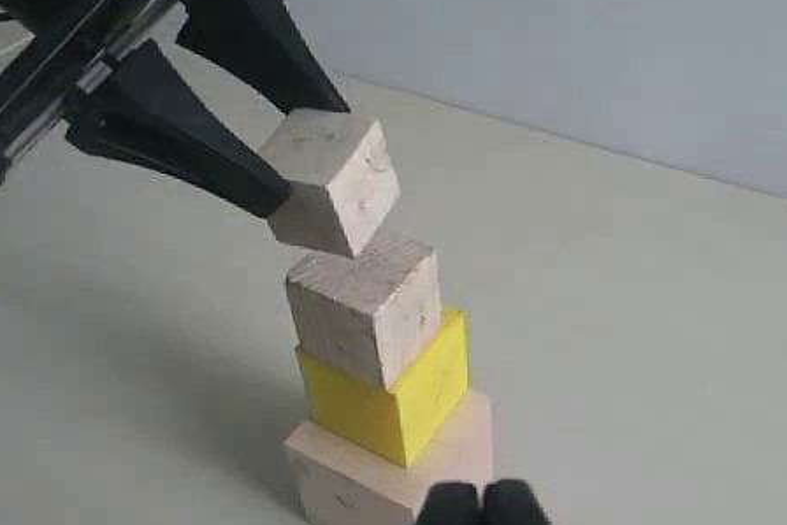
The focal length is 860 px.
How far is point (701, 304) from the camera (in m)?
0.626
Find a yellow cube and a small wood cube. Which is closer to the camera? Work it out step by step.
Yellow cube: at (392, 422), depth: about 41.2 cm
Small wood cube: at (334, 158), depth: about 31.7 cm
Compare the depths: 31.7 < 41.2
Answer: small wood cube
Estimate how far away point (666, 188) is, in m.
0.724
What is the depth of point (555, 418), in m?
0.558
